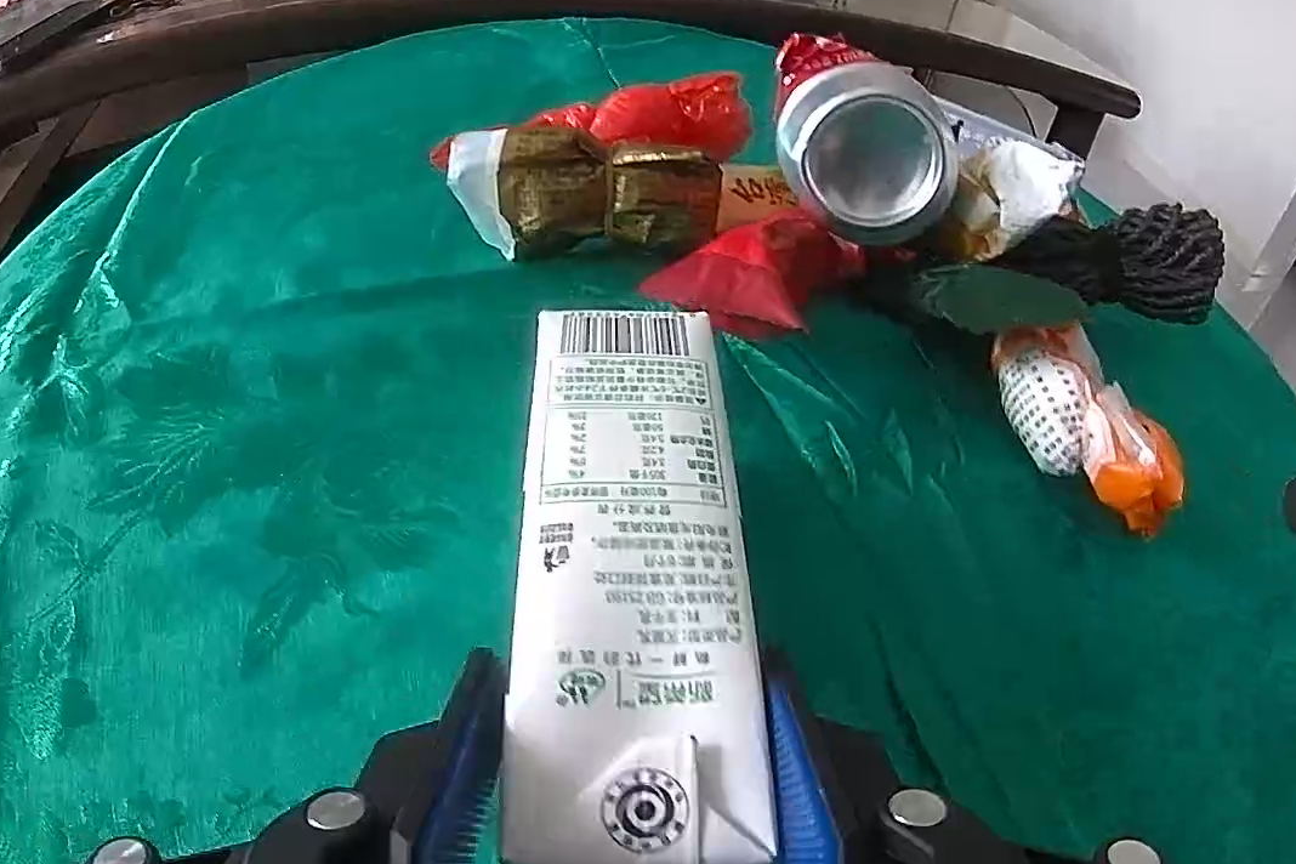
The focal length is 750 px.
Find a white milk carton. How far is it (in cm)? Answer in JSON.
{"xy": [632, 555], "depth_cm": 12.1}
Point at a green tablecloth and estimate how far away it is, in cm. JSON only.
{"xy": [208, 470], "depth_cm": 17.9}
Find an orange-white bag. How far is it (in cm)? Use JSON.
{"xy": [1081, 421], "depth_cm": 20.4}
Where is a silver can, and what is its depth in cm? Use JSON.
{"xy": [869, 148], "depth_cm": 21.7}
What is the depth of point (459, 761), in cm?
8.7
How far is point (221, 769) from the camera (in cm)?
13.2
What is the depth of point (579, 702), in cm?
10.4
